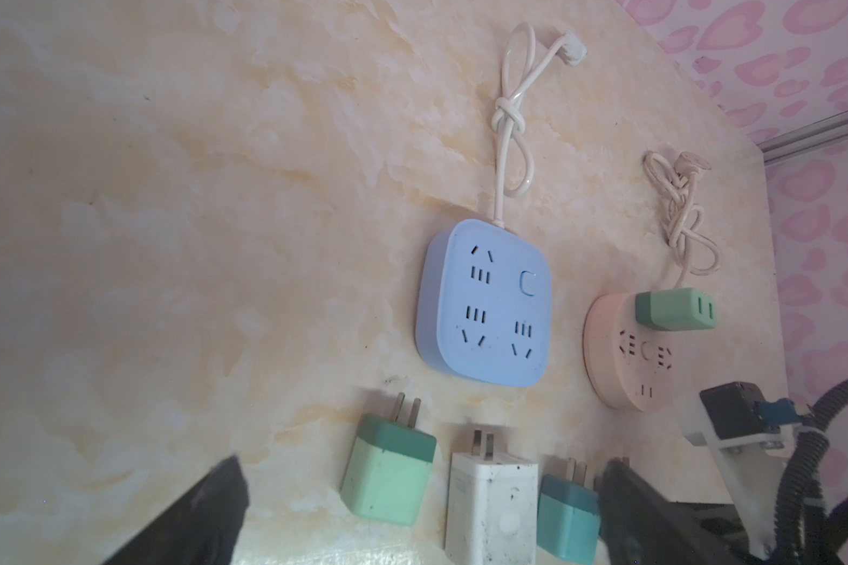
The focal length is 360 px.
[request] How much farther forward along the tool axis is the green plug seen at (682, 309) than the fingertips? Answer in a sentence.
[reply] Along the gripper's pointing direction, the green plug seen at (682, 309) lies ahead of the fingertips by 18.5 centimeters.
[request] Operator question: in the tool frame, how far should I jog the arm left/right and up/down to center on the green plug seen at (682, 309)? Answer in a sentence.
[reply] The alignment correction needed for the green plug seen at (682, 309) in the end effector's frame is 21.6 centimeters right and 6.6 centimeters down.
